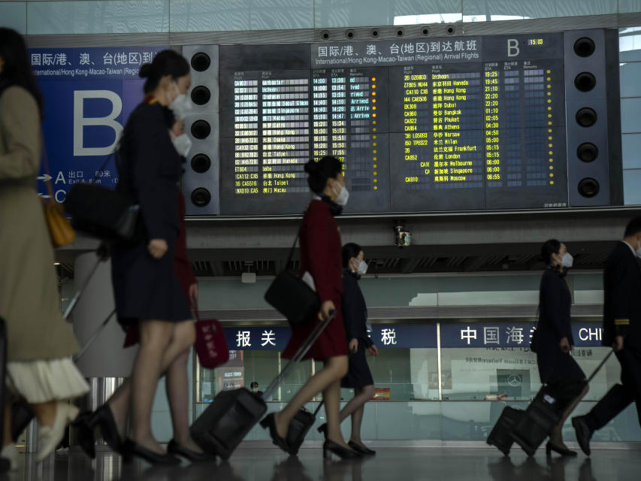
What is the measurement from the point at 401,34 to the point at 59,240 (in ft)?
18.2

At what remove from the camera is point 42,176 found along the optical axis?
785 cm

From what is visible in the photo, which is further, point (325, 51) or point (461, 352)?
point (461, 352)

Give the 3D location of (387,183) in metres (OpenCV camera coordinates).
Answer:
(0.62, -0.52, 7.82)

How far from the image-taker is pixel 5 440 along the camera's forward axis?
10.0ft

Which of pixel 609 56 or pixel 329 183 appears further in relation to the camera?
pixel 609 56

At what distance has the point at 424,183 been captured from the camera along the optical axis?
780 centimetres

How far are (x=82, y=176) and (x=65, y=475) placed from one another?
4700mm

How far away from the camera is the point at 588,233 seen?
8231mm

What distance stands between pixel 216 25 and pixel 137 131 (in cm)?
504

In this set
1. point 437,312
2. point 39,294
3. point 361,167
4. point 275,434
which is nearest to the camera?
point 39,294

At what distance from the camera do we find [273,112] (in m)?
7.84

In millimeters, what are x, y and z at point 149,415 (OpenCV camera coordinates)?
(-665, 682, 3302)

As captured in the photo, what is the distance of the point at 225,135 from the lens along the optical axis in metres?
7.85

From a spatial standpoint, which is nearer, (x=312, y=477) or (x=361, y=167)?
(x=312, y=477)

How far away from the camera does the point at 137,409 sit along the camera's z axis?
10.6 ft

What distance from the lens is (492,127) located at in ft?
25.4

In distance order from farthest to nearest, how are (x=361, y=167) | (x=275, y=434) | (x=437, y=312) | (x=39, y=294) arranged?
(x=437, y=312) > (x=361, y=167) > (x=275, y=434) > (x=39, y=294)

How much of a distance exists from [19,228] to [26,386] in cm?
53

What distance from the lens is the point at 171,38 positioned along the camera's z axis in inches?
320

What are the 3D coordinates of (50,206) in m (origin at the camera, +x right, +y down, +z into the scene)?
(-0.99, -0.13, 3.09)

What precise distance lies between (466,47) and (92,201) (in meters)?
5.44

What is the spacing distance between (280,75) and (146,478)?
18.2 ft
